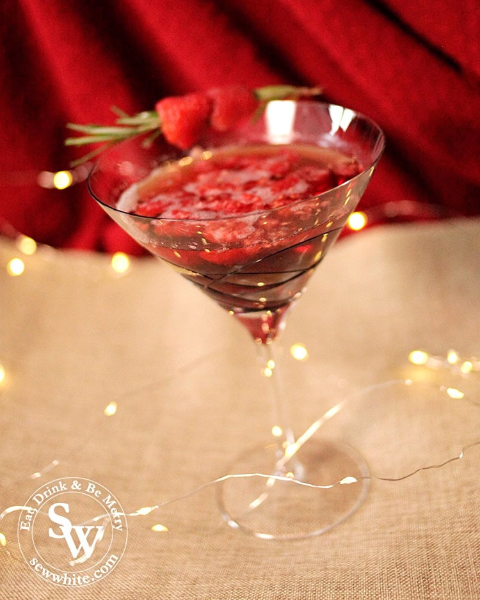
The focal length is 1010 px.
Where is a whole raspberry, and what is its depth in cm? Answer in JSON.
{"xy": [184, 118], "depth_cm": 41.9}
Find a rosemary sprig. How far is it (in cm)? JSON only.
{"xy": [155, 123], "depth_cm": 43.4}
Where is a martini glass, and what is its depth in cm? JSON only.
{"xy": [264, 292], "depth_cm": 39.2}
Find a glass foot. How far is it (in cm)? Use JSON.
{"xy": [294, 490], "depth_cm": 43.4}
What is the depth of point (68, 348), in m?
0.533
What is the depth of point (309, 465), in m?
0.449
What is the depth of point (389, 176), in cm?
56.2
